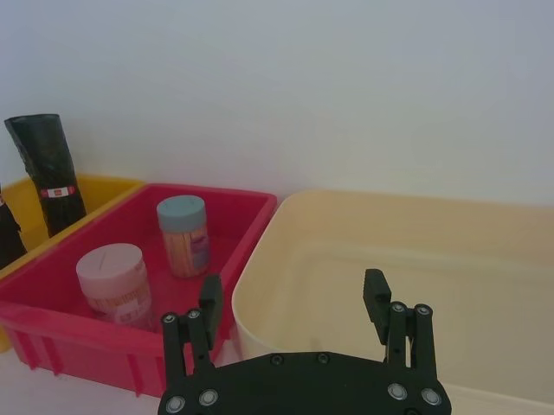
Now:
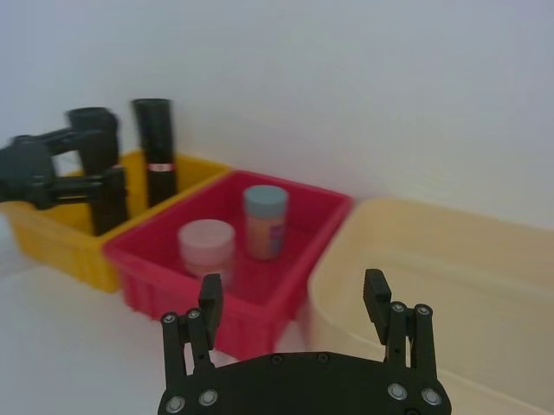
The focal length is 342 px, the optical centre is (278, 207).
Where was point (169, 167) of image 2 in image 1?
[68, 190]
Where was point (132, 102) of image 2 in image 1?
[9, 121]
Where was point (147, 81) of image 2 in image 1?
[28, 96]
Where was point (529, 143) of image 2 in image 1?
[433, 118]
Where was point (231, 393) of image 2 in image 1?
on the gripper
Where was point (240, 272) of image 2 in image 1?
[163, 296]
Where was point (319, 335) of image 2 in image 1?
[250, 355]
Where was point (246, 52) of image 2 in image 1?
[137, 53]
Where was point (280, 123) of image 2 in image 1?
[189, 127]
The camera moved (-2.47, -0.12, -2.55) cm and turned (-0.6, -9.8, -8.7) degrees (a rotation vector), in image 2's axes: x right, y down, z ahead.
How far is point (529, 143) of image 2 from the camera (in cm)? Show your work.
In image 1: (433, 118)
Lens distortion: small
Without the rotation = (433, 118) rotated by (0.6, 9.8, 8.7) degrees = (524, 137)
Shift in y = 137 - 143 = -6 px, too small to triangulate
Estimated depth: about 34.3 cm
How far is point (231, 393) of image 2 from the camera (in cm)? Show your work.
In image 1: it moves with the camera, so can't triangulate
Estimated depth: about 9.7 cm
